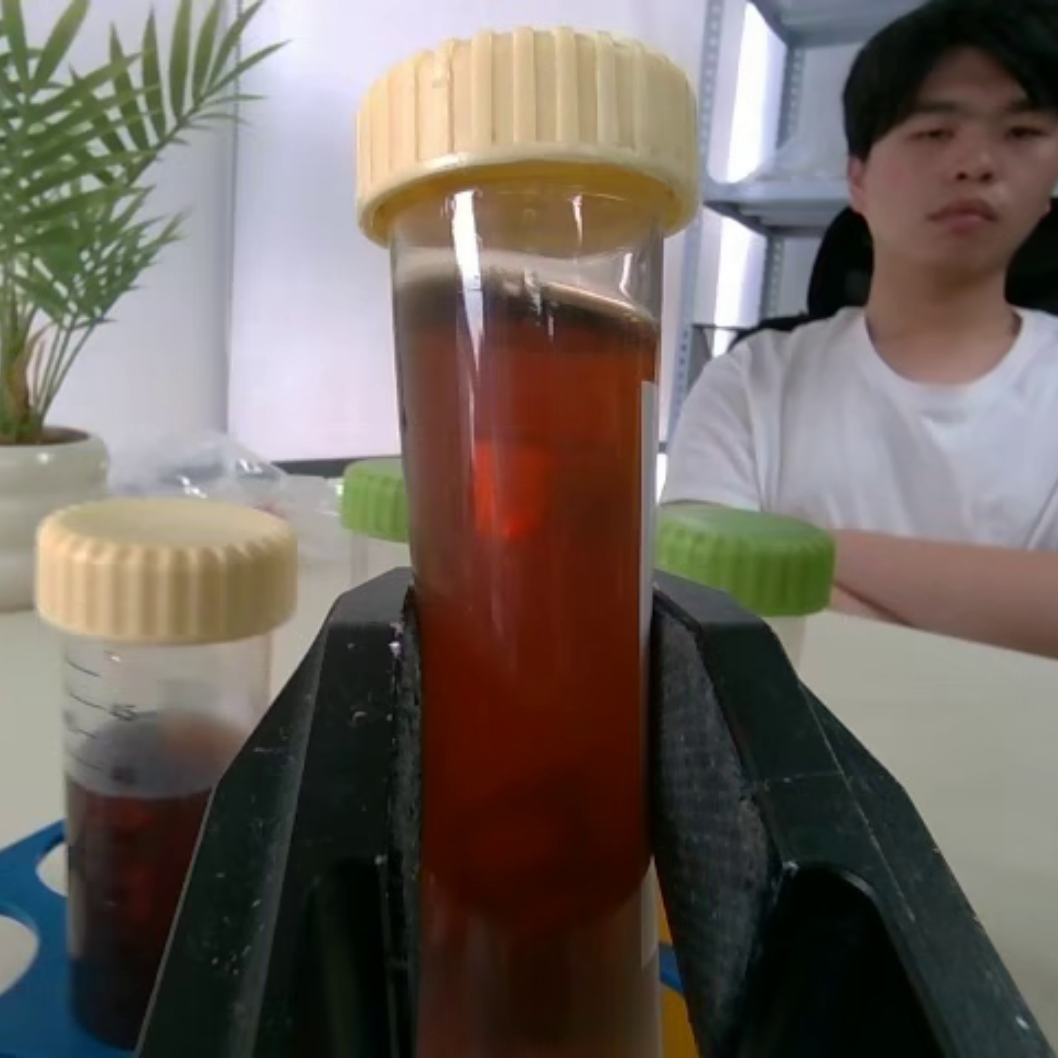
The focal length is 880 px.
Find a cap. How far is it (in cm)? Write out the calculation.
Position in the image: (133, 567)
Endpoints: (38, 569), (296, 569)
Size in the image = 296 − 38 = 258 px
Actual size ≈ 3.3 cm
Distance = focal length × actual size ÷ size in the image = 880 × 3.3 ÷ 258 = 11.3 cm
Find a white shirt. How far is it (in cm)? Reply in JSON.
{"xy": [803, 428], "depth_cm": 81.7}
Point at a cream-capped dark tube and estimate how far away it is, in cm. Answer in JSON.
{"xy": [530, 166], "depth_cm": 7.1}
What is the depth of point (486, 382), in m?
0.075
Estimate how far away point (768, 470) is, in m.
0.829
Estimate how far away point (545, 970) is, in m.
0.080
